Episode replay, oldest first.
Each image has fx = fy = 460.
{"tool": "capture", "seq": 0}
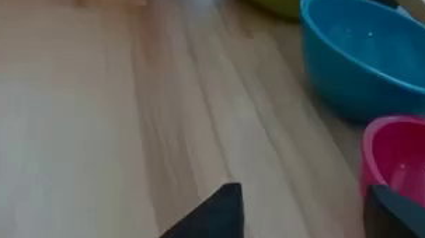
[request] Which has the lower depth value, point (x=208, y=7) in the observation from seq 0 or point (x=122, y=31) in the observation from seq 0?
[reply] point (x=122, y=31) in the observation from seq 0
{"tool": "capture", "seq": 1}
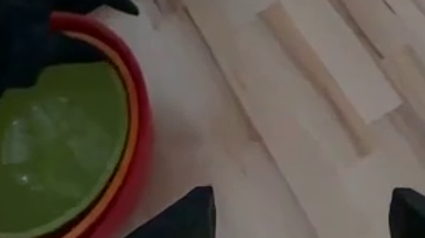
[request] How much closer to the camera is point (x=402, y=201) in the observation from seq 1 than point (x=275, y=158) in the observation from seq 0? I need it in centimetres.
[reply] 19.9
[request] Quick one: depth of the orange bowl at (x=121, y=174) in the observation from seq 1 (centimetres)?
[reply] 36.7
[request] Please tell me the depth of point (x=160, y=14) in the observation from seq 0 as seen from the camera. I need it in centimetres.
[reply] 41.4
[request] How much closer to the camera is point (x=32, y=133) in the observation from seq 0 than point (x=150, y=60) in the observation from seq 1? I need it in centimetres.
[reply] 27.0
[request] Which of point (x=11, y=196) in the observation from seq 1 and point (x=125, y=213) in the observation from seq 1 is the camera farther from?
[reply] point (x=11, y=196) in the observation from seq 1
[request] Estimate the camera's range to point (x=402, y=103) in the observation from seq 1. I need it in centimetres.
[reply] 41.9
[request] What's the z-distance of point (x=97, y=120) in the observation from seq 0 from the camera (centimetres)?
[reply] 28.1
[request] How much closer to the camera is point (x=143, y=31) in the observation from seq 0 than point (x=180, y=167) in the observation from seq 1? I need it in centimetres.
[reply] 8.6
